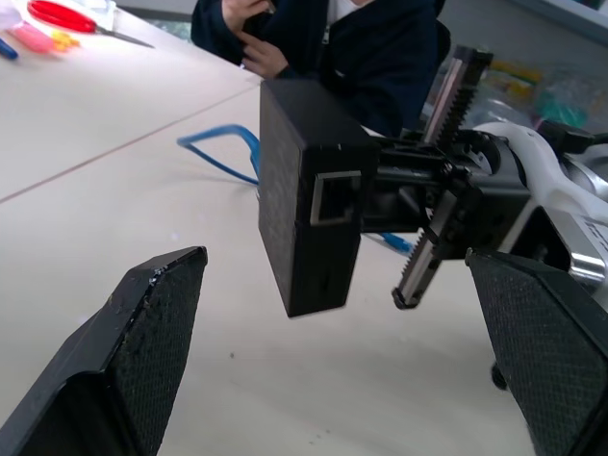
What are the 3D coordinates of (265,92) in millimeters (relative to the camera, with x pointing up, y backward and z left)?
(45, -127, 13)

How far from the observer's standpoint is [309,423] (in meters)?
0.20

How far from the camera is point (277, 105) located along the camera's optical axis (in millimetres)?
115

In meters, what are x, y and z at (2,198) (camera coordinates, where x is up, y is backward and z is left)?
(0.020, -0.249, 0.201)

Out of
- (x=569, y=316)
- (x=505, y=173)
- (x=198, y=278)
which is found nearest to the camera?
(x=569, y=316)

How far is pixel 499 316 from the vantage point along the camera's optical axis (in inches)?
3.44

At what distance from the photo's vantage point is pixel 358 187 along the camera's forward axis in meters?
0.11

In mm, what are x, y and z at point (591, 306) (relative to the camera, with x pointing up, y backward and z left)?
(-14, -67, -51)

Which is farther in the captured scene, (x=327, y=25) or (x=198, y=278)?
(x=327, y=25)

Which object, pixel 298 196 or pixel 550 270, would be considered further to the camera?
pixel 298 196

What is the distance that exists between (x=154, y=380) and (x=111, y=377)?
0.01 meters

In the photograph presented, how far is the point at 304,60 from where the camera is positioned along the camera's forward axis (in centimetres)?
80.8

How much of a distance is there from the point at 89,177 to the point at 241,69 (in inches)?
20.32

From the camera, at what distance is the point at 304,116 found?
0.11 m

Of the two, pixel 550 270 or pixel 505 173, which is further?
pixel 505 173

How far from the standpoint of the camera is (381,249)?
13.53 inches

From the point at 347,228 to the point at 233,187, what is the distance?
0.836ft

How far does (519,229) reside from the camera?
0.468 ft

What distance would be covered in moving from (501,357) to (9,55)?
532 mm

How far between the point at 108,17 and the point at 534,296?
0.77m

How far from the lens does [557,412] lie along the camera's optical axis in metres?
0.07

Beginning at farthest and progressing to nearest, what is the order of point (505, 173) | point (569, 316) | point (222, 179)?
point (222, 179)
point (505, 173)
point (569, 316)

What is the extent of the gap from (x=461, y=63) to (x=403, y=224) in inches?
2.43
